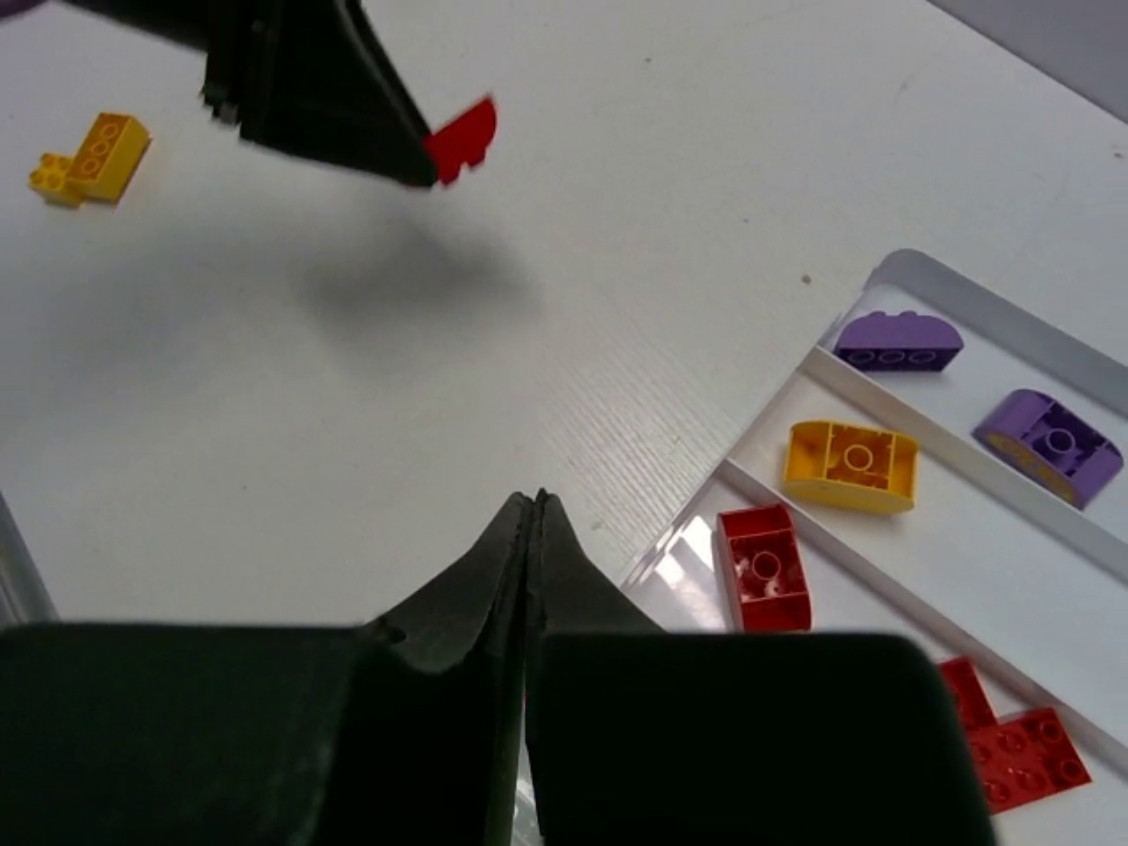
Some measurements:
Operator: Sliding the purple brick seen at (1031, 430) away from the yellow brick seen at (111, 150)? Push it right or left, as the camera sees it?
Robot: right
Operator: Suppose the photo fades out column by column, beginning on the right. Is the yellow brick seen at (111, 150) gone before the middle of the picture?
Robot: no
